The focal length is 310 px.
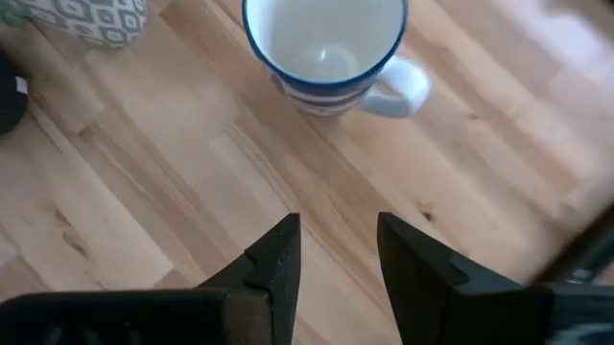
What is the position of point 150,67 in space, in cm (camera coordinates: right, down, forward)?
(-14.2, -9.2, 26.9)

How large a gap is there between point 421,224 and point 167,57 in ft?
0.85

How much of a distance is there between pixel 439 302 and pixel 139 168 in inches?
10.47

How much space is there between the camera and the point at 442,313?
0.06 m

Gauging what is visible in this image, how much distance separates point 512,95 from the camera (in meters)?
0.25

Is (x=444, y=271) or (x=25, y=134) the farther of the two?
(x=25, y=134)

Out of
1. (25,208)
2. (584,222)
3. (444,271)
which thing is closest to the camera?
(444,271)

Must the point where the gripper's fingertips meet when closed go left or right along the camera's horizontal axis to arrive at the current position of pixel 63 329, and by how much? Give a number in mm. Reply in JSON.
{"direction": "left", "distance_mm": 39}

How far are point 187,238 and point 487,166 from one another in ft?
0.83

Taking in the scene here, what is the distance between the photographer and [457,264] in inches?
2.68

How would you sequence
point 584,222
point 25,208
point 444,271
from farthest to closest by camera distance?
point 25,208
point 584,222
point 444,271

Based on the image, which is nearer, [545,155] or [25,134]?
[545,155]

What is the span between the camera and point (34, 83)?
273 mm

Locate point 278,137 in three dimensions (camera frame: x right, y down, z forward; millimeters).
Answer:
(-28, -30, 260)

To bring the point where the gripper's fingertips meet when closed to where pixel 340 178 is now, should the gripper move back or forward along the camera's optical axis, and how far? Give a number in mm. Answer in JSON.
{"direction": "forward", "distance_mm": 146}

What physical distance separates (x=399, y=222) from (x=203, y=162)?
20.5 cm

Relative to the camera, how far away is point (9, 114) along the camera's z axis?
24.8cm

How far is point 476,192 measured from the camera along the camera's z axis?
24.9 cm

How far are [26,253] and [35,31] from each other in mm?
196

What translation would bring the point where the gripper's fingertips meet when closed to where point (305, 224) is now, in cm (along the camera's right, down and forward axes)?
(-1.6, 2.3, 14.4)

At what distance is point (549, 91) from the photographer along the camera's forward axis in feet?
0.82

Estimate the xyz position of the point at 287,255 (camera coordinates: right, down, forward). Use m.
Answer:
(-0.006, 0.019, 0.073)

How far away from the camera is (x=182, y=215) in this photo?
0.26m

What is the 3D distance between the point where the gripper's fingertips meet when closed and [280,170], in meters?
0.15

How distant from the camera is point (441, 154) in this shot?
9.92 inches

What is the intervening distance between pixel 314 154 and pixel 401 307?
18.2cm

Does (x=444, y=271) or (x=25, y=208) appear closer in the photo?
(x=444, y=271)
